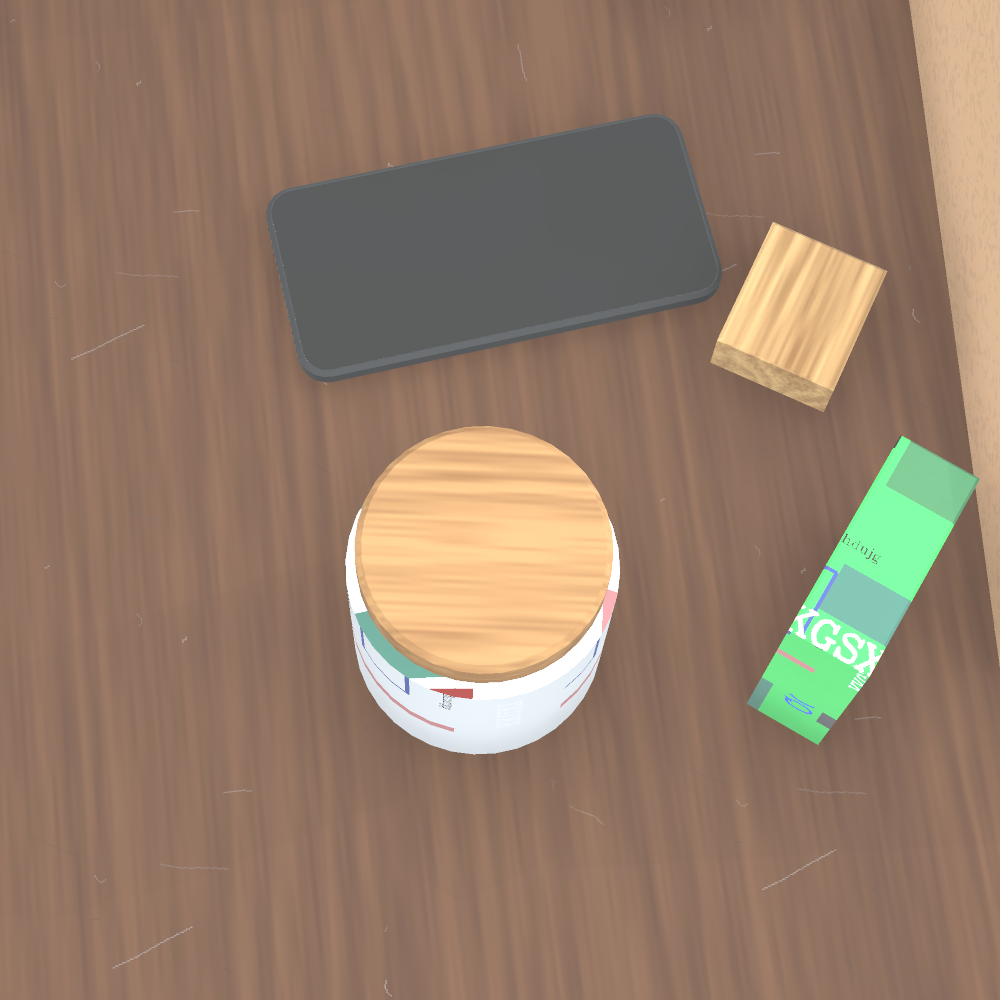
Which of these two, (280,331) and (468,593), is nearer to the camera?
(468,593)

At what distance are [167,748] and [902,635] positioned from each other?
9.61 inches

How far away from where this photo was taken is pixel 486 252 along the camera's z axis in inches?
30.45

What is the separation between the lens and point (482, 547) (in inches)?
25.27

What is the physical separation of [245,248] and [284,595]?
127 millimetres

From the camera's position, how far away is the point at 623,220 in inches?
30.66

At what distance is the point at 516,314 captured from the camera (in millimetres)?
766

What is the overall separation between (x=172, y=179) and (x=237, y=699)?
0.621 ft

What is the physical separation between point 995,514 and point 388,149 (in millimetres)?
247

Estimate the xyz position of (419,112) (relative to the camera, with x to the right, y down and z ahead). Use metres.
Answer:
(-0.029, -0.138, 0.799)

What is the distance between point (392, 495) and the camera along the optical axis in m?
0.646

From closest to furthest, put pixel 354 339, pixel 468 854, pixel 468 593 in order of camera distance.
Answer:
pixel 468 593, pixel 468 854, pixel 354 339

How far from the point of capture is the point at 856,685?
2.150 ft

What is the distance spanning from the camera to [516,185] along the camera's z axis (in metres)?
0.782

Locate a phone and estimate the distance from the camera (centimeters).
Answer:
(491, 247), 77.4 centimeters

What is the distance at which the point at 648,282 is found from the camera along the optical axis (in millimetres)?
771

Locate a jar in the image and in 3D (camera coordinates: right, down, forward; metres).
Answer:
(481, 588), at (-0.005, 0.025, 0.638)

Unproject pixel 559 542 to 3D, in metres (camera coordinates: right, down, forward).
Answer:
(0.017, 0.012, 0.643)
